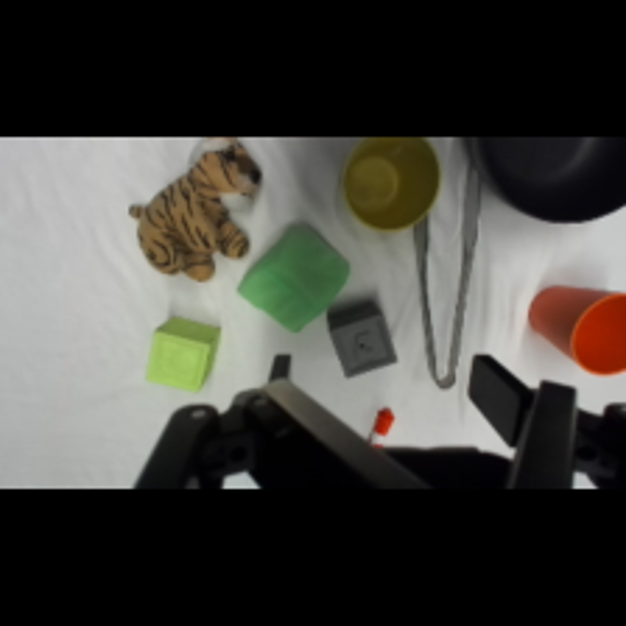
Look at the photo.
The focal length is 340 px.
Q: Suppose the image is rotated so its left edge becomes the top edge. Would the lime-green cube near (183, 353) be below or above the grey cube near (361, 336)?
A: above
Q: Which of the lime-green cube near (183, 353) or the grey cube near (361, 336) would a right-to-left scan of the image pass over first?
A: the grey cube
